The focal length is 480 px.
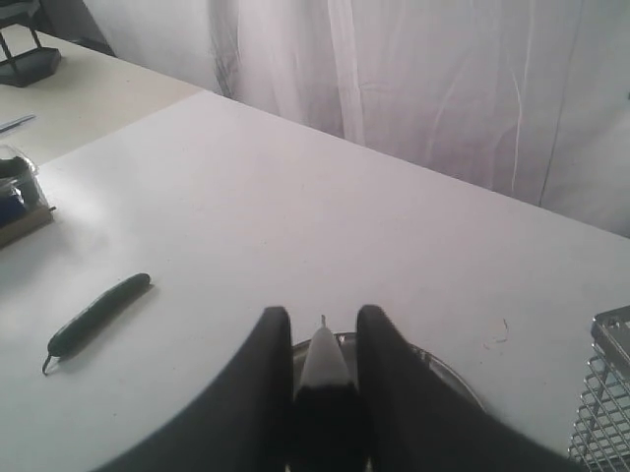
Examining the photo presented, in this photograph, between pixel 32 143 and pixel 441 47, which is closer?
pixel 441 47

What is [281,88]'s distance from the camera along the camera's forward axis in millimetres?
1139

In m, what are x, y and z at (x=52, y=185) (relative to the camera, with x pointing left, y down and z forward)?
(0.476, -0.054, 0.892)

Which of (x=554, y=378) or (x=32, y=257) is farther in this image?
(x=32, y=257)

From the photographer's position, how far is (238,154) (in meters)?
0.901

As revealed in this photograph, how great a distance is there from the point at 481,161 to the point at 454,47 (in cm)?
20.2

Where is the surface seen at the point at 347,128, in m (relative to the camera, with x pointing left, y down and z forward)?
(-0.073, -0.187, 1.043)

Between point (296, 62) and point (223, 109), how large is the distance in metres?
0.188

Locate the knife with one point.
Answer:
(324, 357)

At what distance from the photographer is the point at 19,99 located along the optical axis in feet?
4.248

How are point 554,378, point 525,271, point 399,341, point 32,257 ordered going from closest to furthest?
point 399,341 → point 554,378 → point 525,271 → point 32,257

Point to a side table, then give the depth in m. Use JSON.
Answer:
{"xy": [90, 93], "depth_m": 1.266}

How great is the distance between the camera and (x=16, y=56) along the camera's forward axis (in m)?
1.452

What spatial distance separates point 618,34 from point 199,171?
65.5 centimetres

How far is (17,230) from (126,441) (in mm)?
451

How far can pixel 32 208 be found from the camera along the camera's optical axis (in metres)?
0.792

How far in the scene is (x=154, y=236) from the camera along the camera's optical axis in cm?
73.5

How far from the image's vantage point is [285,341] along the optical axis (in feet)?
0.308

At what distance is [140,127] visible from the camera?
1042mm
